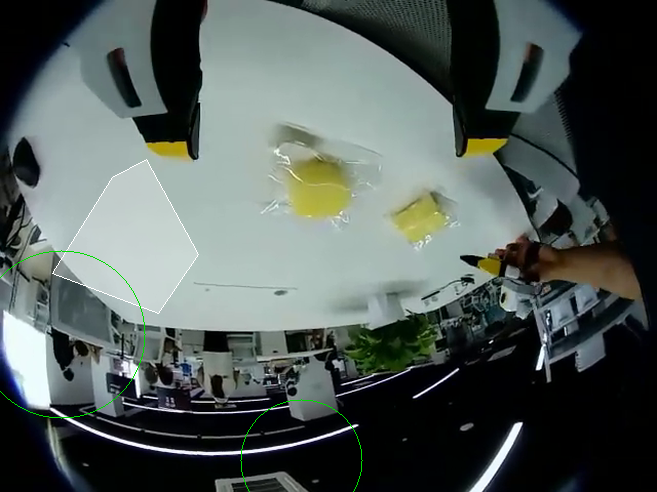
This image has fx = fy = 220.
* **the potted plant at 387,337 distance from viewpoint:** 0.8 metres
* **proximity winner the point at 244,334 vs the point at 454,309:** the point at 244,334
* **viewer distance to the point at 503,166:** 0.3 metres
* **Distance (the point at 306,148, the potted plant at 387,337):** 0.7 metres
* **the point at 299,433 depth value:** 3.8 metres
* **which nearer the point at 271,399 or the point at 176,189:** the point at 176,189
